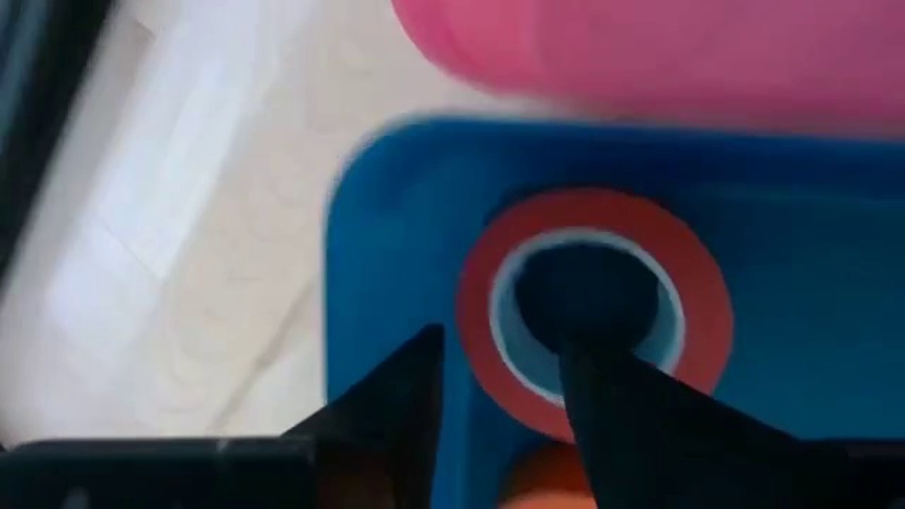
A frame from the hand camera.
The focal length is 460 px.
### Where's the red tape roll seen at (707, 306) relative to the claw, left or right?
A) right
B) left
A

